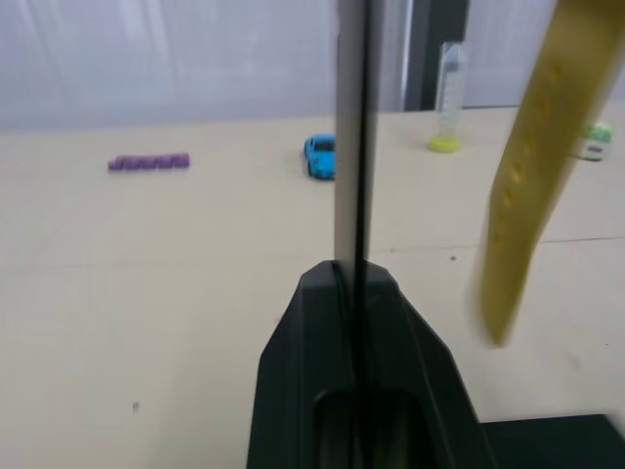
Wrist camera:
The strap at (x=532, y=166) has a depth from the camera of 8.7 cm.
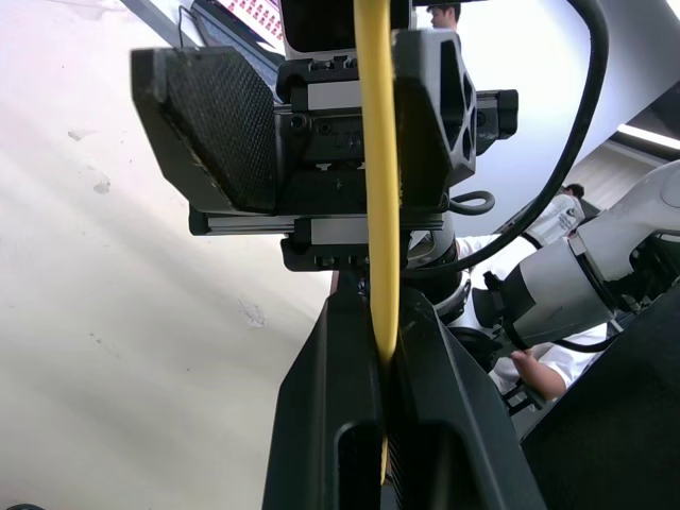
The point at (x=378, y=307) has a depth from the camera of 6.4 cm.
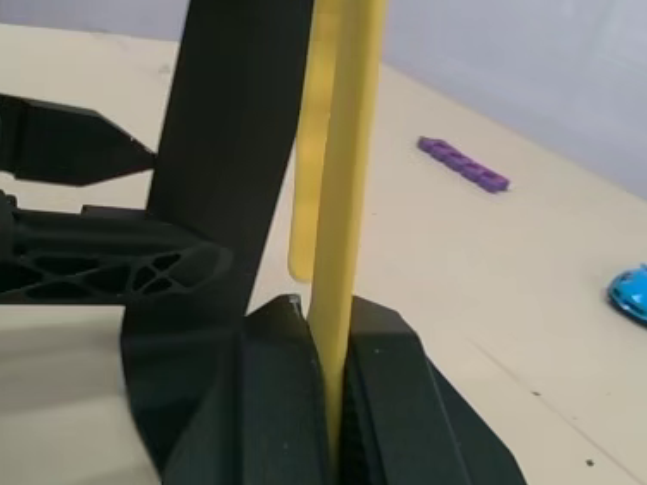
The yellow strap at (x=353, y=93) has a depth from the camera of 6.8 cm.
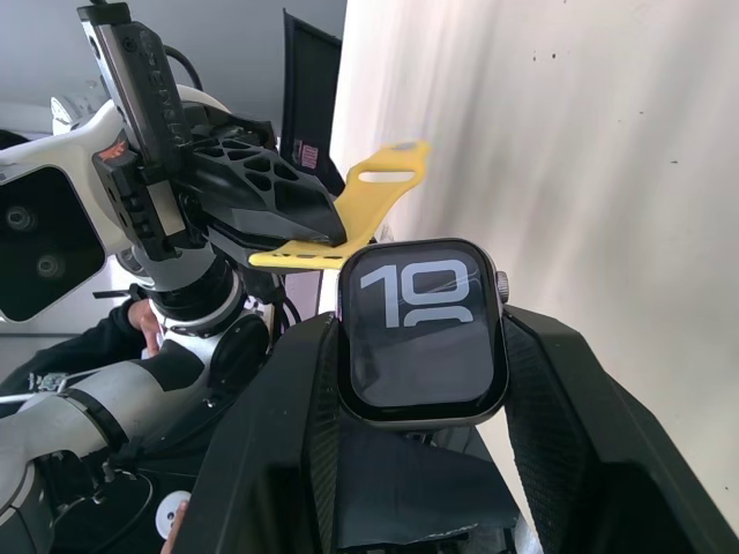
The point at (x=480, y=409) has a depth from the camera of 8.5 cm.
